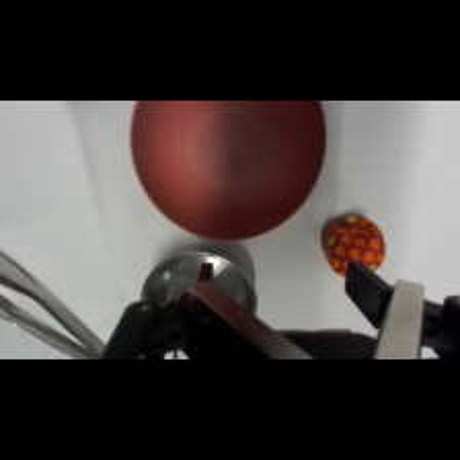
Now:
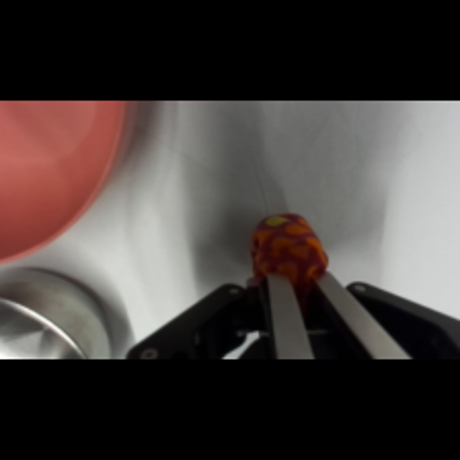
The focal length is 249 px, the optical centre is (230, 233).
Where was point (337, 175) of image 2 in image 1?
[383, 206]
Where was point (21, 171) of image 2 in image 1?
[222, 194]
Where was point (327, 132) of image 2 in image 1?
[381, 184]
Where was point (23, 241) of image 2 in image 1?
[248, 230]
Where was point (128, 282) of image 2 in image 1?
[260, 257]
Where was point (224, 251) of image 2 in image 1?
[317, 243]
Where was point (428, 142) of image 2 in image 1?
[432, 192]
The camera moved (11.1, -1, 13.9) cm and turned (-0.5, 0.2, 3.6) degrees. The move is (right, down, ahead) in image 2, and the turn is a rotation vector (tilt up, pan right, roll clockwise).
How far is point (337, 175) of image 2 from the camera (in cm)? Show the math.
Same point in image 1: (383, 206)
Lens distortion: small
Without the rotation = (383, 206) rotated by (0.5, -0.2, -3.6) degrees = (380, 194)
Shift in x = 380 − 337 = 43 px
Pixels from centre = 380 − 230 = 150 px
Depth = (focal length × move right − pixels from centre × move ahead) ÷ shift = (249 × 11.1 − 150 × 13.9) ÷ 43 = (2763.9 − 2085) ÷ 43 = 678.9 ÷ 43 = 15.8 cm
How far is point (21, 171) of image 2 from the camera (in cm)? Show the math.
Same point in image 1: (222, 194)
Lens distortion: small
Without the rotation = (222, 194) rotated by (0.5, -0.2, -3.6) degrees = (219, 192)
Shift in x = 219 − 21 = 198 px
Pixels from centre = 219 − 230 = -11 px
Depth = (focal length × move right − pixels from centre × move ahead) ÷ shift = (249 × 11.1 − (-11) × 13.9) ÷ 198 = (2763.9 − (-152.9)) ÷ 198 = 2916.8 ÷ 198 = 14.7 cm
